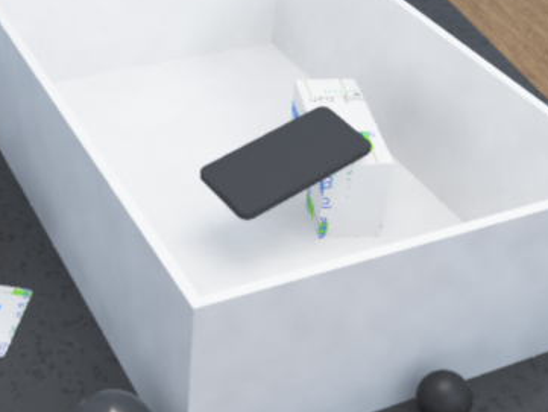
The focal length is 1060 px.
Question: Which has the larger distance to the camera, the box near (x=354, y=184) or the ball near (x=444, y=397)?
Answer: box

Question: The surface at (x=14, y=389) is how far from the camera? (in cm)
Answer: 84.6

Question: what depth is the surface at (x=501, y=342) at
(in cm)
Answer: 89.6

Question: Length of the straight line joining the box near (x=354, y=184) and the surface at (x=501, y=342)? (in cm)
Answer: 20.8

Question: Find the depth of the surface at (x=380, y=347). (in cm)
Answer: 81.7

Question: Tell me if the surface at (x=471, y=181) is farther away than the surface at (x=311, y=31). (Y/N)
Answer: N

Question: Estimate the distance between the camera and the surface at (x=108, y=265). (in cm)
Answer: 84.7

